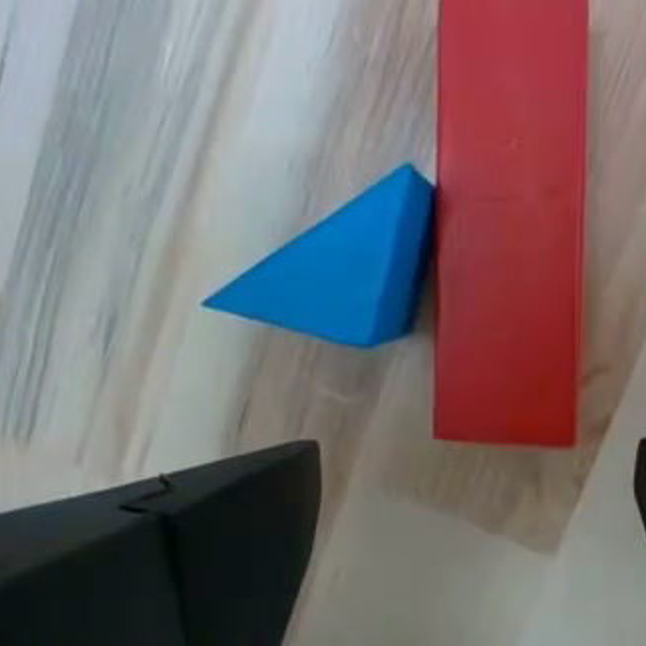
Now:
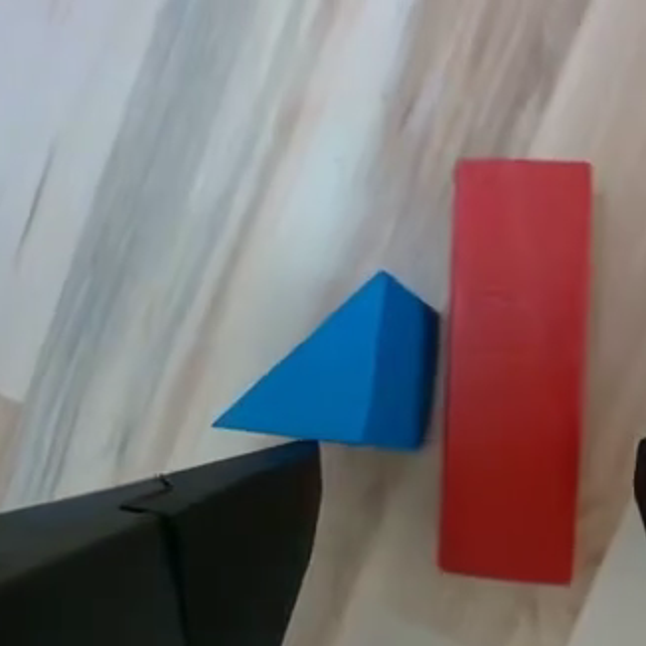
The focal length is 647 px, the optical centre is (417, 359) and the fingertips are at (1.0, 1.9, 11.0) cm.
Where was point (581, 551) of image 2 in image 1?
[584, 422]
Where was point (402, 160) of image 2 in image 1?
[380, 9]
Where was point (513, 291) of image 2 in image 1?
[506, 132]
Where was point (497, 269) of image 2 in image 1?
[488, 108]
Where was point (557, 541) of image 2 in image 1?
[560, 413]
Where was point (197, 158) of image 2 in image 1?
[164, 25]
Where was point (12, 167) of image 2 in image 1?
out of view
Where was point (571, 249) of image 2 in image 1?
[566, 82]
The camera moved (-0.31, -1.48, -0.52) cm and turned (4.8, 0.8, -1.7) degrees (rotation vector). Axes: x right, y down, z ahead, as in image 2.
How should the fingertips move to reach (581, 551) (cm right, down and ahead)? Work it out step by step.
Same point in image 1: (584, 422)
Lens distortion: small
Without the rotation = (584, 422) rotated by (-4.8, -0.8, 1.7) degrees = (574, 482)
Parallax in y = 482 − 551 = -69 px
Pixels from centre = 482 − 359 = 123 px
Depth = (focal length × move down − pixels from centre × move ahead) ÷ parallax = (647 × (-1.48) − 123 × (-0.52)) ÷ (-69) = (-957.56 − (-63.96)) ÷ (-69) = -893.6 ÷ (-69) = 13.0 cm
Right of the camera = (x − centre x) × depth ÷ focal length = (581 − 417) × 13.0 ÷ 647 = 3.3 cm
Down from the camera = (y − centre y) × depth ÷ focal length = (551 − 359) × 13.0 ÷ 647 = 3.9 cm
Offset = (right, down, depth) − fingertips = (3.3, 3.9, 13.0) − (1.0, 1.9, 11.0) = (2.3, 2.0, 2.0) cm
Would closing now pinch that exact spot? no
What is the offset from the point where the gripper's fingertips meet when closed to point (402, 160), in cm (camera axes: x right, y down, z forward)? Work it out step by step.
Same point in image 1: (380, 9)
Lens distortion: small
Without the rotation = (380, 9) rotated by (-4.8, -0.8, 1.7) degrees = (382, 75)
Parallax in y = 75 − 160 = -85 px
Pixels from centre = 75 − 359 = -284 px
Depth = (focal length × move down − pixels from centre × move ahead) ÷ parallax = (647 × (-1.48) − (-284) × (-0.52)) ÷ (-85) = (-957.56 − 147.68) ÷ (-85) = -1105.24 ÷ (-85) = 13.0 cm
Right of the camera = (x − centre x) × depth ÷ focal length = (402 − 417) × 13.0 ÷ 647 = -0.3 cm
Down from the camera = (y − centre y) × depth ÷ focal length = (160 − 359) × 13.0 ÷ 647 = -4.0 cm
Offset = (right, down, depth) − fingertips = (-0.3, -4.0, 13.0) − (1.0, 1.9, 11.0) = (-1.3, -5.9, 2.0) cm
Would closing now pinch that exact spot? no
